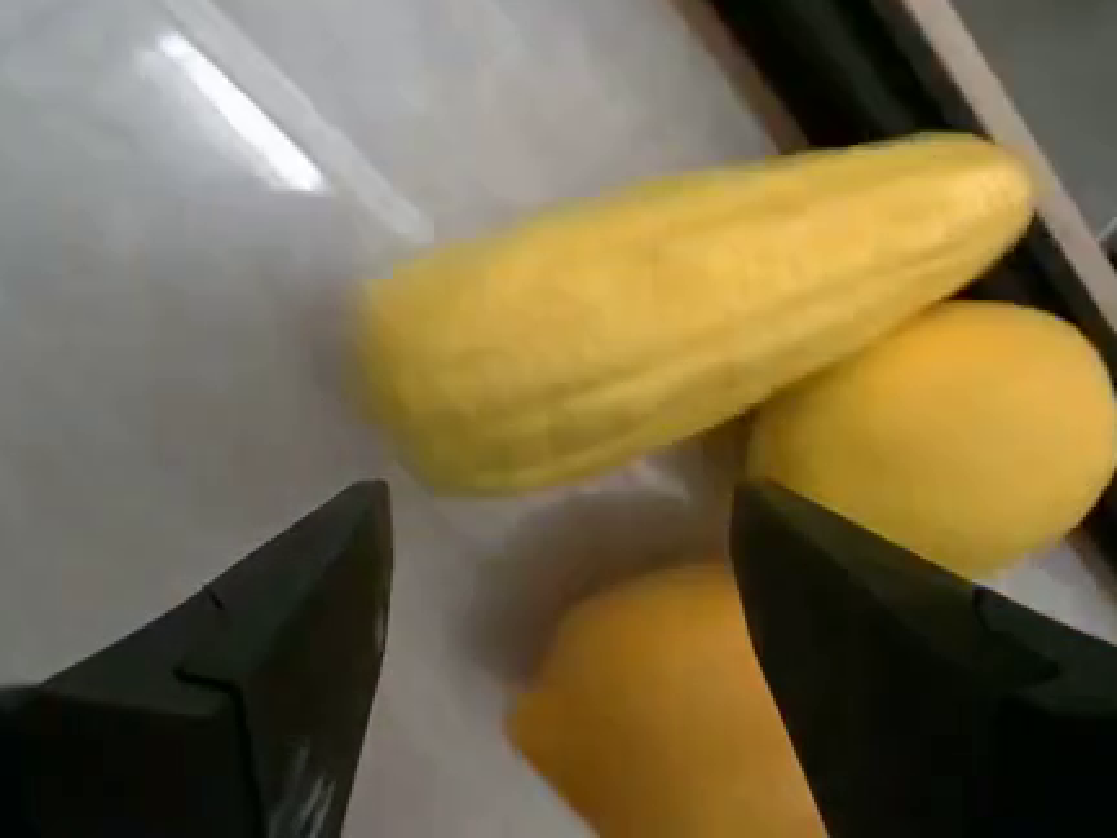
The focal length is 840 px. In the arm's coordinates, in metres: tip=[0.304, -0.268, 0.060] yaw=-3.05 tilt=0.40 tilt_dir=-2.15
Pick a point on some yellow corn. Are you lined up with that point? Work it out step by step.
Yellow corn: at (686, 309)
Spot straight below the gripper: (521, 493)
Error right in the picture ≈ 0.023 m
Error up in the picture ≈ 0.027 m
Picture right, in the arm's axes = (cos(yaw), sin(yaw)) = (cos(-3.05), sin(-3.05)) = (-0.996, -0.091)
Picture up, in the arm's axes = (-sin(yaw), cos(yaw)) = (0.091, -0.996)
Move = error right × picture right + error up × picture up = 0.023 × (-0.996, -0.091) + 0.027 × (0.091, -0.996) = (-0.020, -0.029) m
Goal = tip + move = (0.304, -0.268) + (-0.020, -0.029) = (0.284, -0.297) m
Length of the move = √((-0.020)² + (-0.029)²) = 0.035 m
Lined up (within 0.02 m)? 0.035 ≥ 0.02, so no
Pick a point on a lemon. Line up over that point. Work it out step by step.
Lemon: at (942, 435)
Spot straight below the gripper: (521, 493)
Error right in the picture ≈ 0.079 m
Error up in the picture ≈ 0.006 m
Picture right, in the arm's axes = (cos(yaw), sin(yaw)) = (cos(-3.05), sin(-3.05)) = (-0.996, -0.091)
Picture up, in the arm's axes = (-sin(yaw), cos(yaw)) = (0.091, -0.996)
Move = error right × picture right + error up × picture up = 0.079 × (-0.996, -0.091) + 0.006 × (0.091, -0.996) = (-0.078, -0.013) m
Goal = tip + move = (0.304, -0.268) + (-0.078, -0.013) = (0.226, -0.281) m
Length of the move = √((-0.078)² + (-0.013)²) = 0.079 m
Already lined up (within 0.02 m)? 0.079 ≥ 0.02, so no
